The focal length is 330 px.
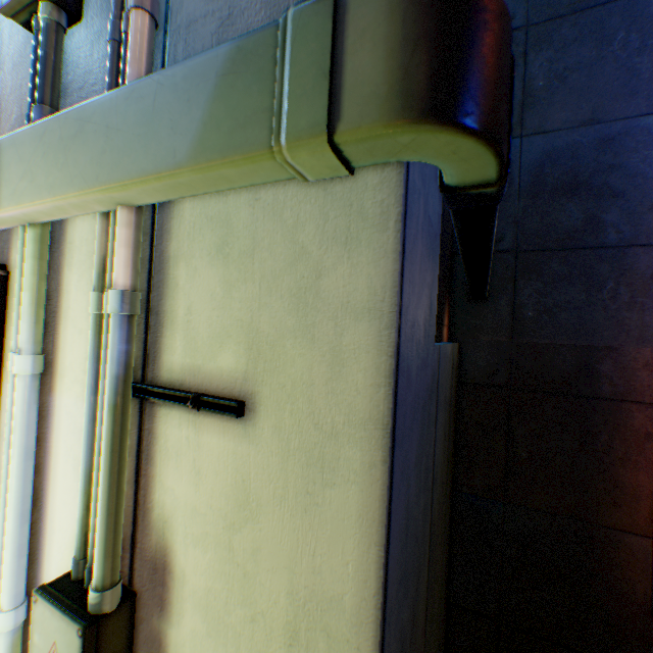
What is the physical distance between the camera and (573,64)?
2.79 meters

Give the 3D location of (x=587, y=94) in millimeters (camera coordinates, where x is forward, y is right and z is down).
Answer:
(2738, 2186, -1947)

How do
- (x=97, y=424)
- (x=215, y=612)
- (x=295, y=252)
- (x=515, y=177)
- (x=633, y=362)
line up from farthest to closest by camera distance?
(x=515, y=177) > (x=633, y=362) > (x=97, y=424) > (x=215, y=612) > (x=295, y=252)

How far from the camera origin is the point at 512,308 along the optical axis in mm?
2910

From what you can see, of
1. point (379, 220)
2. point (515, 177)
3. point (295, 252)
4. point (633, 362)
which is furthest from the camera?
point (515, 177)

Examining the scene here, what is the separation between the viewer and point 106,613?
3.42ft

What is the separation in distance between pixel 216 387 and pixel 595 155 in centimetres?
346

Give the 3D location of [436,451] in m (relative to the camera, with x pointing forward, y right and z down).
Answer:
(1.73, 0.58, 0.66)

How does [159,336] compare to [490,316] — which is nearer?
[159,336]

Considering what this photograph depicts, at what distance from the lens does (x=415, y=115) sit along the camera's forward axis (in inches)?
22.7

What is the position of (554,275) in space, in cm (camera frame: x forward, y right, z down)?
(279, 195, -43)

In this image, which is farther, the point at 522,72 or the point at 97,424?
the point at 522,72

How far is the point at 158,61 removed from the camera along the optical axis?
1192 mm

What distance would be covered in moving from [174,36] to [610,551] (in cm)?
418

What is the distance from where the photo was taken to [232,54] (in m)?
0.75

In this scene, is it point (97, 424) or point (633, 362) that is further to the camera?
point (633, 362)

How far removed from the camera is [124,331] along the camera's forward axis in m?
1.06

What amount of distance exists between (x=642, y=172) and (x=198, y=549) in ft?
12.4

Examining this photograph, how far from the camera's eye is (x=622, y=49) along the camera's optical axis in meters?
2.65

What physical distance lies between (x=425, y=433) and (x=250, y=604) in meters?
0.83

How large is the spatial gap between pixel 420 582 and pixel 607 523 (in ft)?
7.23

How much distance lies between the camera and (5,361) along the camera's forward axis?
1.59 m

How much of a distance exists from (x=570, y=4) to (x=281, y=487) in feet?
14.3
